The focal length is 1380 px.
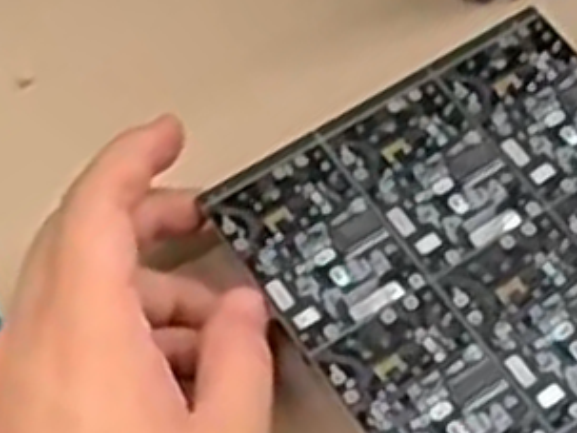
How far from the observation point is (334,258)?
0.444 m

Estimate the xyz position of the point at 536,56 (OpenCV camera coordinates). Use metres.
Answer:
(0.086, -0.056, 0.478)

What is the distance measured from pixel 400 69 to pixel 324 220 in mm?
114

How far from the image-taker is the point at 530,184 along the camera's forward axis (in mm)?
454

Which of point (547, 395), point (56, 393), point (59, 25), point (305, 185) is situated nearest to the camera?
point (56, 393)

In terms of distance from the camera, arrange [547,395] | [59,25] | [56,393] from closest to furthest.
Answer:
[56,393], [547,395], [59,25]

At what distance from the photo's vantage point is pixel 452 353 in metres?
0.424

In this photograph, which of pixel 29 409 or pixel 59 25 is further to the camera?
pixel 59 25

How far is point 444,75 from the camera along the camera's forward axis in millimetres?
476

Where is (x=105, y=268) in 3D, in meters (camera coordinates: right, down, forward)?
(-0.052, 0.015, 0.395)

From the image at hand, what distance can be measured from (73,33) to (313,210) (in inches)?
4.99

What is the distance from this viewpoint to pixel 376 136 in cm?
46.6

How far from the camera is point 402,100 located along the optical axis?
1.554 ft

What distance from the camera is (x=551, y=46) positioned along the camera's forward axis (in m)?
0.479

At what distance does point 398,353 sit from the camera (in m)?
0.427

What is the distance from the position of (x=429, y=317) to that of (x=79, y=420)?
0.118 m

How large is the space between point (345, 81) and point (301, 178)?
9.2 cm

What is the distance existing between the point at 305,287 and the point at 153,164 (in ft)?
0.204

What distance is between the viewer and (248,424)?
39.5cm

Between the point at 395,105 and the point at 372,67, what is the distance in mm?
71

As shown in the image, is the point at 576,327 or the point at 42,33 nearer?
the point at 576,327

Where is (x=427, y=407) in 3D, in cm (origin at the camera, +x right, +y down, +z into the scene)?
(4.2, 5.8, 41.6)

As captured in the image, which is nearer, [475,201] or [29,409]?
[29,409]
